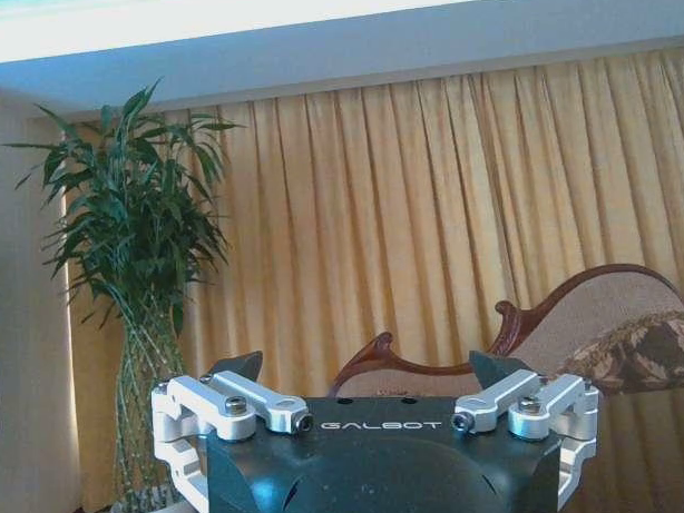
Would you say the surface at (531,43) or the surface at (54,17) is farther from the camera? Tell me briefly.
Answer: Looks like the surface at (531,43).
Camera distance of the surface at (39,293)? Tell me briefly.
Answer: It's about 7.6 ft away.
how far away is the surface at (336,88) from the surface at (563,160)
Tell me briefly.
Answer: They're about 4.7 ft apart.
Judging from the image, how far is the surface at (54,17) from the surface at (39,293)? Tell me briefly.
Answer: About 4.4 ft.
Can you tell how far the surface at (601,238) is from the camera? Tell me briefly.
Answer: That's 8.3 ft.
